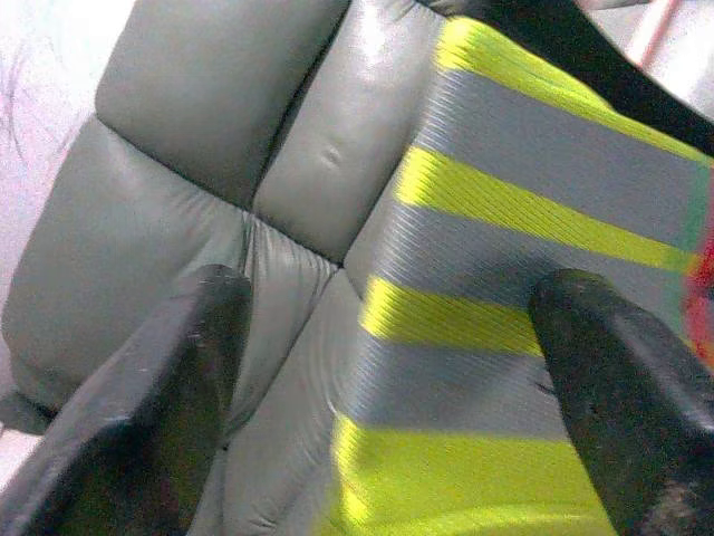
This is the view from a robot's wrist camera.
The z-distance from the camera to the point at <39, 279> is 35.1 inches.
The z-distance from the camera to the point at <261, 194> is 36.8 inches.
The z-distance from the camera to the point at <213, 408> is 2.9 inches.
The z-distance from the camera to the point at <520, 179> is 3.9 inches.
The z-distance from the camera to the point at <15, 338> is 36.4 inches.
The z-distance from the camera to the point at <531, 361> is 4.3 inches.
